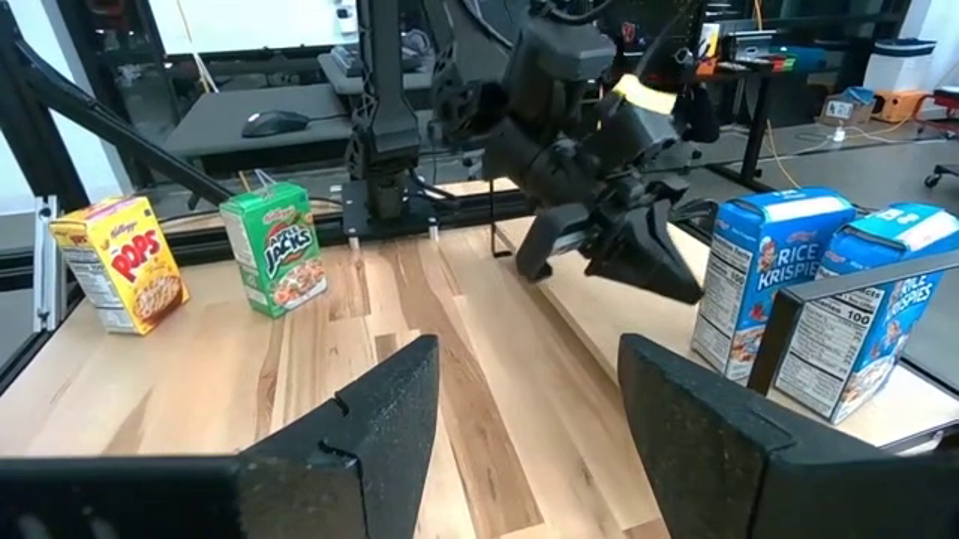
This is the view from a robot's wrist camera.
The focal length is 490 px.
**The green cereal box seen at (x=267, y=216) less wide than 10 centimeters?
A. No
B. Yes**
B. Yes

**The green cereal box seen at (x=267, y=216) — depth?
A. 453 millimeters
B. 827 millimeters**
A. 453 millimeters

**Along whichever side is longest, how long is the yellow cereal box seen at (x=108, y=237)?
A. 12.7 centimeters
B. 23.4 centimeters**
A. 12.7 centimeters

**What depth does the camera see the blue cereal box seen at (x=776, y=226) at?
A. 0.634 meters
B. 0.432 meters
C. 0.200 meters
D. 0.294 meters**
D. 0.294 meters

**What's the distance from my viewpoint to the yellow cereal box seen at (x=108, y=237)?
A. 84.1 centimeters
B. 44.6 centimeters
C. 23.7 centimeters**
B. 44.6 centimeters

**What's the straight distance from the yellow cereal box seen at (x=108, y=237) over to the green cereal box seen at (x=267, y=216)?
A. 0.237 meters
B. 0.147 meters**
B. 0.147 meters

